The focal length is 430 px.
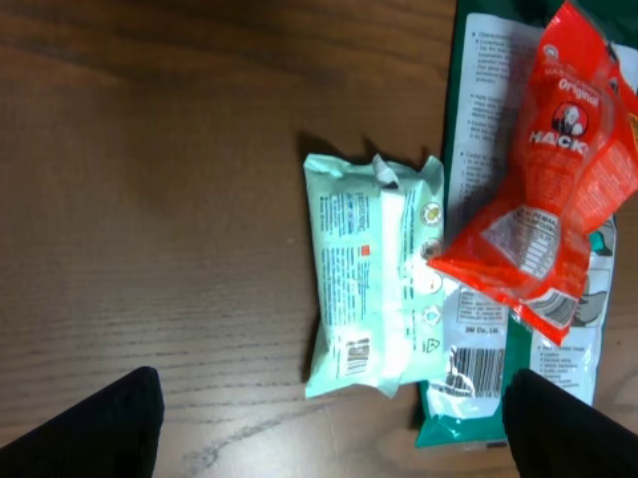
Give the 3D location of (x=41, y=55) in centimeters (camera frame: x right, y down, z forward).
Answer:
(-12.7, -8.4, 19.9)

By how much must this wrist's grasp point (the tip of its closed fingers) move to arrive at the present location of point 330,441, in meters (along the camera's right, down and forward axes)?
(0.005, 0.088, 0.163)

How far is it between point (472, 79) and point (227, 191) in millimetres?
153

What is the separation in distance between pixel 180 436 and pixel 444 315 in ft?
0.533

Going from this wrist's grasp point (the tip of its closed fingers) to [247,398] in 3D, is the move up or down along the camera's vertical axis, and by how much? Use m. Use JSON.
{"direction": "down", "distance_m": 0.056}

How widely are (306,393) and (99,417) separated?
18.0 cm

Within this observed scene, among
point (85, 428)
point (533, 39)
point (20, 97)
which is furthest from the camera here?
point (533, 39)

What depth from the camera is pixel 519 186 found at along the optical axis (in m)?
0.226

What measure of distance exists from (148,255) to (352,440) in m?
0.162

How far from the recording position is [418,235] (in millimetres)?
229

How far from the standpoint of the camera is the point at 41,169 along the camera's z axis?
0.670ft

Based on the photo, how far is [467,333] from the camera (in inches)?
10.09

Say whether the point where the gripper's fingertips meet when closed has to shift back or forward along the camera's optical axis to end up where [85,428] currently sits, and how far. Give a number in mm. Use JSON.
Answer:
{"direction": "back", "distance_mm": 25}

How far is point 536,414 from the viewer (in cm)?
8.0

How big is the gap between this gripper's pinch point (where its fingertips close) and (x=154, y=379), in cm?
3.9

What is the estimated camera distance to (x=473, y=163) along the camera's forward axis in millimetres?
249

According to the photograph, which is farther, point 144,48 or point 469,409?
point 469,409

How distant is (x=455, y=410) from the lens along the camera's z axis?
0.263 metres

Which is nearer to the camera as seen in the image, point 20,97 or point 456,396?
point 20,97

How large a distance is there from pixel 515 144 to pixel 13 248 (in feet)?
0.849

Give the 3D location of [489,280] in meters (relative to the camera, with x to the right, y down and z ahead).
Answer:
(0.088, 0.022, 0.220)

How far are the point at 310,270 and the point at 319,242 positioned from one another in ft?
0.097

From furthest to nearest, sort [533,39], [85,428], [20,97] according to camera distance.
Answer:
[533,39], [20,97], [85,428]

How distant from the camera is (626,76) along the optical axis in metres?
0.265

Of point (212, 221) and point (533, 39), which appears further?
point (533, 39)

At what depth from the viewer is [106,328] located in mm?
219

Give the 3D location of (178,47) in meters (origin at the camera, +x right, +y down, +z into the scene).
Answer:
(-0.069, -0.095, 0.214)
